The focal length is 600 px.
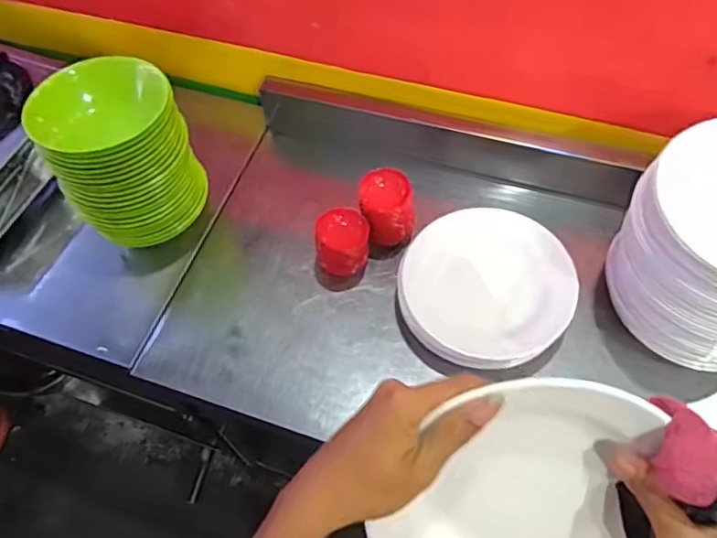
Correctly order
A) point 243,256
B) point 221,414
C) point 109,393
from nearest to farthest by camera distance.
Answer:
point 243,256 < point 221,414 < point 109,393

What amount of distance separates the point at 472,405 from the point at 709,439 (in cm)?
14.1

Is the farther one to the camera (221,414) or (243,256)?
(221,414)

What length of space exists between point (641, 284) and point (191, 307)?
0.606 m

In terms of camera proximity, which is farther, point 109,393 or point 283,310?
point 109,393

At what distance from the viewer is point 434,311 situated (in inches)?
31.64

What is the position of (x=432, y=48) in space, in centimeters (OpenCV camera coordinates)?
(10.8, -32.5, 88.4)

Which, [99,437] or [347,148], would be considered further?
[99,437]

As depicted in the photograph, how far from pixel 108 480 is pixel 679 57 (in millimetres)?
1714

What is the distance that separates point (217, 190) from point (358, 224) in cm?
36.2

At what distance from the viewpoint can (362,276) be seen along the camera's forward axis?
0.898m

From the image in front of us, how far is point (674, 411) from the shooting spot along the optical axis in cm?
36.9

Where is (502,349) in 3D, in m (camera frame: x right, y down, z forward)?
(0.188, 0.105, 0.786)

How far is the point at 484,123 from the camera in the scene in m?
0.880

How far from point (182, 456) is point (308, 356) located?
0.906 metres

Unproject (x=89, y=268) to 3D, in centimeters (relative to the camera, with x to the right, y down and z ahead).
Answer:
(-46.5, -0.1, 103.8)

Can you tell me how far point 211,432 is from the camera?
56.48 inches

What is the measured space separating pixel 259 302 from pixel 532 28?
1.787ft

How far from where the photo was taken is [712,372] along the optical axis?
0.809 metres

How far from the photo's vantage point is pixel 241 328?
2.801ft

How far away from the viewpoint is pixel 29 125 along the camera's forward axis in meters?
0.724

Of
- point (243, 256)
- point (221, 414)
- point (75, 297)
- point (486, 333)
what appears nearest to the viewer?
point (486, 333)

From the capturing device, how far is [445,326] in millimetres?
800
